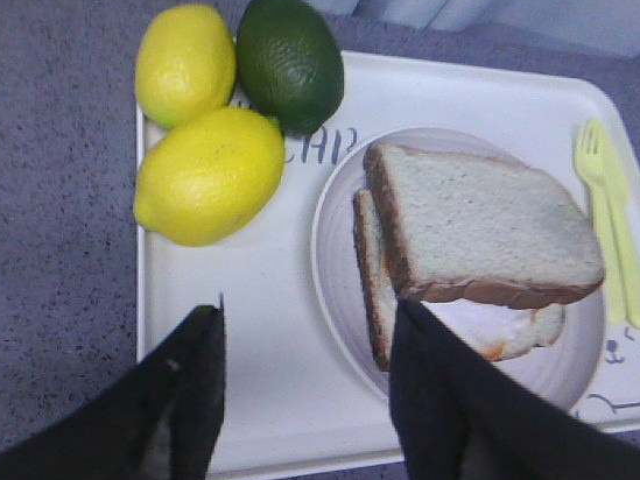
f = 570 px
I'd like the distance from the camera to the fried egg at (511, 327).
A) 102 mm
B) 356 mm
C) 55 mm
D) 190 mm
B) 356 mm
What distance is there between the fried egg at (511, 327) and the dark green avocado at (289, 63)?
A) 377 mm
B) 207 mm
B) 207 mm
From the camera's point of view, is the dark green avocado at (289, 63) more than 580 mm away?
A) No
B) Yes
A) No
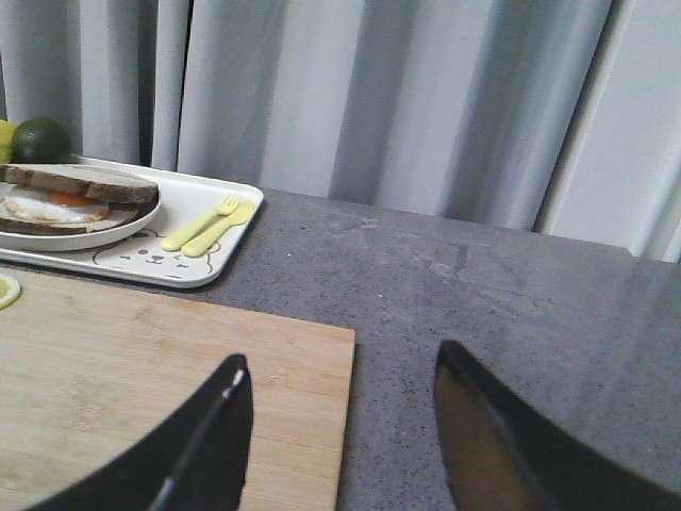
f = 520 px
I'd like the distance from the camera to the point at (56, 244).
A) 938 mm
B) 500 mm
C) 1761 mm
B) 500 mm
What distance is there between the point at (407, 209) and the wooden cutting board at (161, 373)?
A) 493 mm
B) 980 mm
A) 493 mm
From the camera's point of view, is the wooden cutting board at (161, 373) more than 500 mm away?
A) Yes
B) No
B) No
